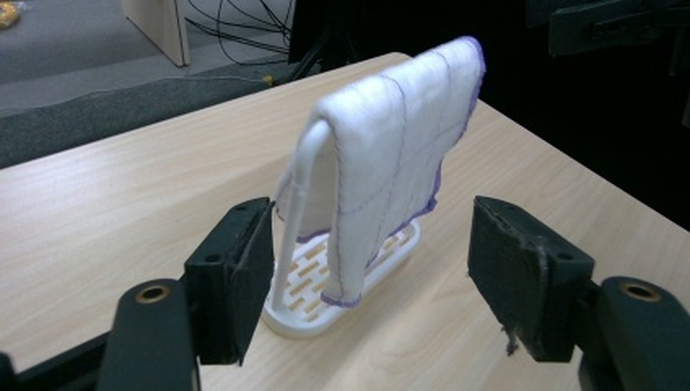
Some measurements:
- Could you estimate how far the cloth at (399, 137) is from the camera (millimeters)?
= 167
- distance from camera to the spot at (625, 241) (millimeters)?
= 420
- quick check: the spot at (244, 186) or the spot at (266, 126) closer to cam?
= spot at (244, 186)
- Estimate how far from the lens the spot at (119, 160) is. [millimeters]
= 349
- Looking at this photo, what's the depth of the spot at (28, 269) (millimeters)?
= 263
